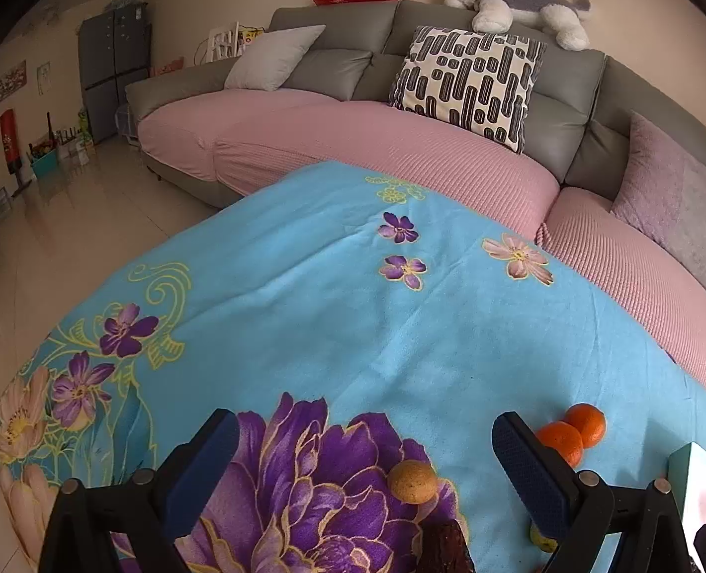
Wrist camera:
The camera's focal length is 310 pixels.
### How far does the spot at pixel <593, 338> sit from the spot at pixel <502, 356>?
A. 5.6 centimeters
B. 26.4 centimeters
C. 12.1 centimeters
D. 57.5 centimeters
C.

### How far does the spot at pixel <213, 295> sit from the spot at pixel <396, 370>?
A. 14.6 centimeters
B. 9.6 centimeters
A.

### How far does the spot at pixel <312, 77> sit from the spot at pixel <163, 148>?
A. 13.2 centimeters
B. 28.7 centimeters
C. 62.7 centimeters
C.

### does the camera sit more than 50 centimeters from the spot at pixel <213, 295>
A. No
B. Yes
A.

